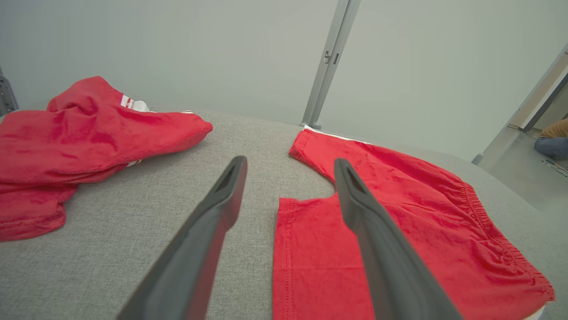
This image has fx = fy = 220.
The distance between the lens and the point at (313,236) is 8.8 in.
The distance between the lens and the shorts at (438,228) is 10.2 in.
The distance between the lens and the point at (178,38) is 23.5 in.
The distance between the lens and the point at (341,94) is 30.2 in.
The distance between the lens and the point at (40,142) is 7.9 in.
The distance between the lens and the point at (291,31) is 24.7 in.
